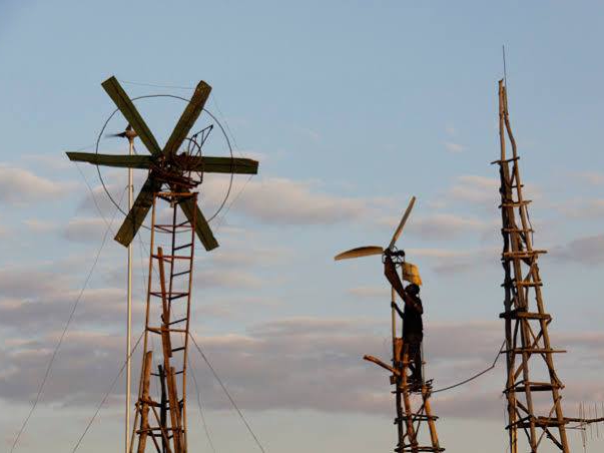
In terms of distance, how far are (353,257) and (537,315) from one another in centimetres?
786

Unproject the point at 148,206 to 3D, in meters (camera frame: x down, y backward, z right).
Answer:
(-0.75, -57.05, -5.89)

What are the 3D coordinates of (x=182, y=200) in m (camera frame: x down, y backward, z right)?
(-0.98, -56.66, -4.55)

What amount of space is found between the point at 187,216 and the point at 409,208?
8605 millimetres

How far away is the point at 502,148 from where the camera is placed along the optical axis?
59.8 meters

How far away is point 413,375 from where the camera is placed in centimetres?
5325

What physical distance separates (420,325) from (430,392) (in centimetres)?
250

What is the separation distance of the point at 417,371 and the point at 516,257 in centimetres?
768

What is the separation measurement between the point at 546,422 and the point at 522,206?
8675 mm

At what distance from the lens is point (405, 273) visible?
178 feet

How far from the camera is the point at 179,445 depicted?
54222mm

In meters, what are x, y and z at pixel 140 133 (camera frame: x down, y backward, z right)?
(-3.52, -56.36, -6.12)

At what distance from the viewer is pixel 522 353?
56.8 metres

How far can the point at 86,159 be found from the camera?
57126mm

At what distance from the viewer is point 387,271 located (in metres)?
54.0

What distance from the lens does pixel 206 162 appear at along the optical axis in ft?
188

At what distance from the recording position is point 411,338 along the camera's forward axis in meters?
53.4

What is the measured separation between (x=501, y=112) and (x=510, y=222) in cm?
477
